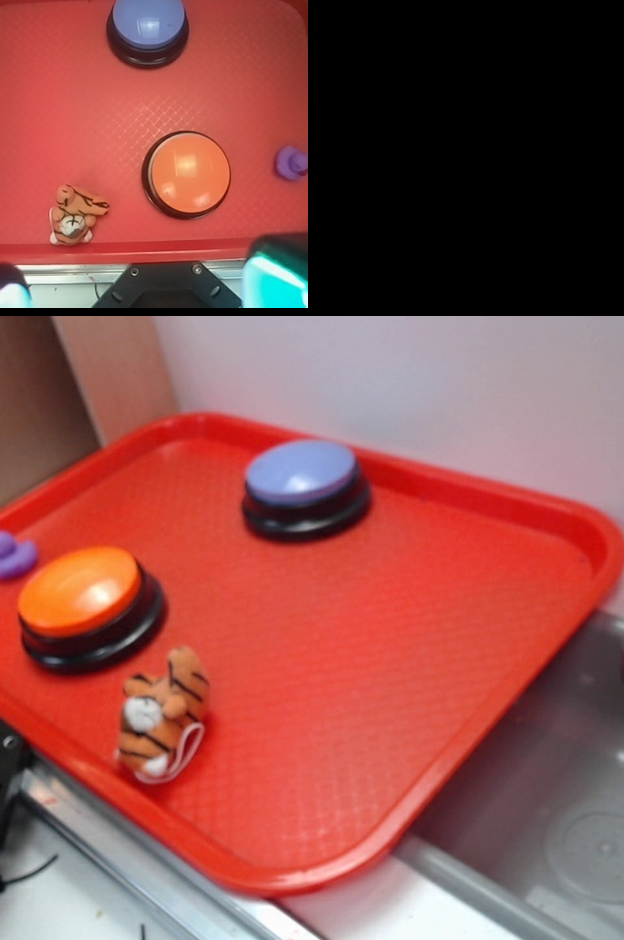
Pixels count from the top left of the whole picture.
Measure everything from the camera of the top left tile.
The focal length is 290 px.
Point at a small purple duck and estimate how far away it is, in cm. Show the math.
Position in the image: (291, 162)
Edges: (292, 146), (292, 180)
Size in pixels = 180 − 146 = 34 px
Physical size ≈ 3.6 cm
Distance = focal length × physical size ÷ size in pixels = 290 × 3.6 ÷ 34 = 30.7 cm
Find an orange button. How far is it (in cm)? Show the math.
Position in the image: (188, 173)
Edges: (167, 136), (206, 214)
Size in pixels = √((206 − 167)² + (214 − 136)²) = 87 px
Physical size ≈ 8.0 cm
Distance = focal length × physical size ÷ size in pixels = 290 × 8.0 ÷ 87 = 26.7 cm
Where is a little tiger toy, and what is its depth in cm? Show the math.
Position in the image: (76, 213)
Edges: (66, 244), (85, 192)
Size in pixels = √((85 − 66)² + (244 − 192)²) = 55 px
Physical size ≈ 5.4 cm
Distance = focal length × physical size ÷ size in pixels = 290 × 5.4 ÷ 55 = 28.5 cm
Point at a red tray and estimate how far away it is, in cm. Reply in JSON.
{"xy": [34, 94], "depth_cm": 30.3}
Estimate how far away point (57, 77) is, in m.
0.305
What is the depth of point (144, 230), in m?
0.294
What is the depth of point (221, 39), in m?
0.310
